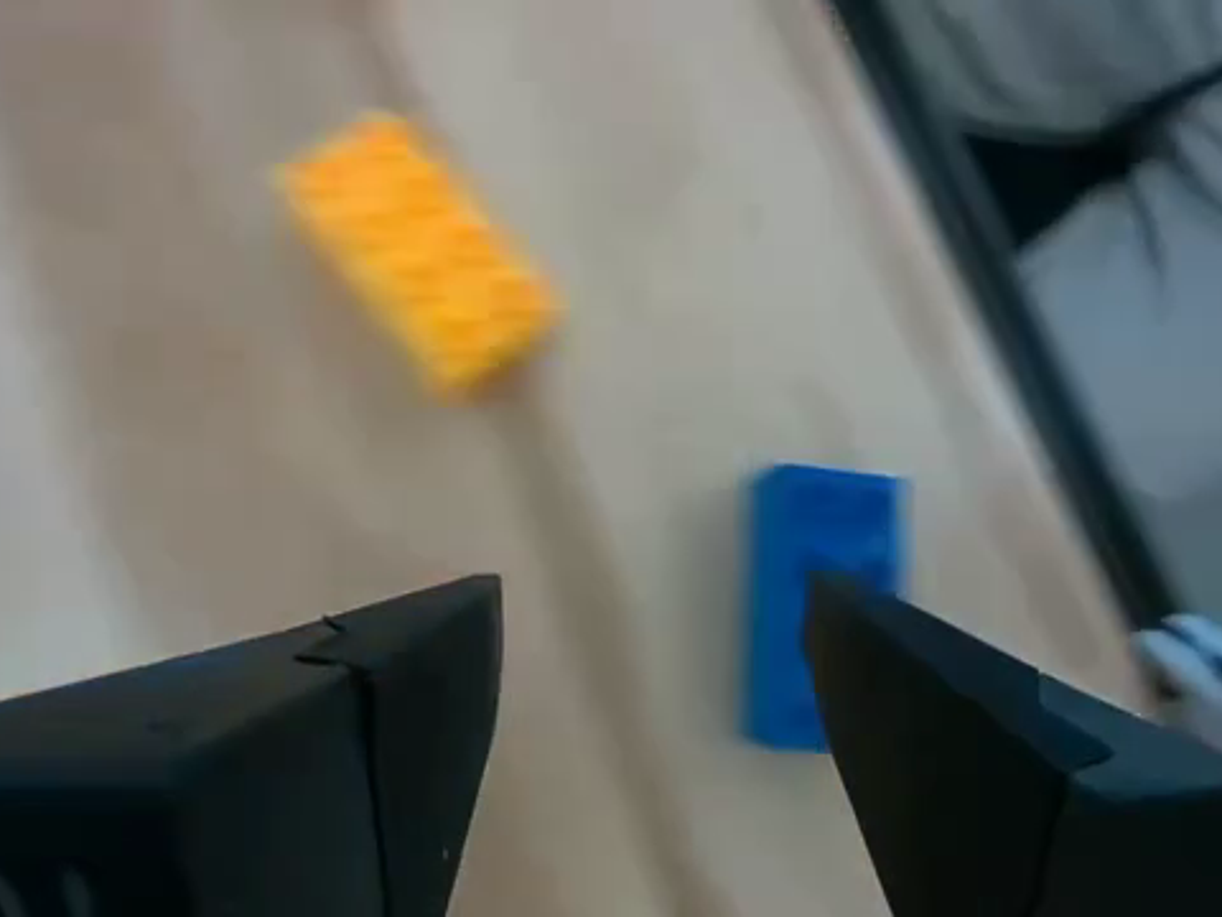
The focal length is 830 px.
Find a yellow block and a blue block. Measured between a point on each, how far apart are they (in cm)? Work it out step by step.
Yellow block: pixel (398, 225), depth: about 20.2 cm
Blue block: pixel (821, 510), depth: about 20.0 cm
Offset in the image plane: about 12.4 cm
Depth offset = 20.2 - 20.0 = 0.2 cm
Total distance = sqrt(offset in the image plane^2 + depth offset^2) = sqrt(12.4^2 + 0.2^2) = 12.4 cm
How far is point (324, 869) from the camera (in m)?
0.052
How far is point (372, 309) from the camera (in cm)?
21.6
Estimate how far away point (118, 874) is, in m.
0.036
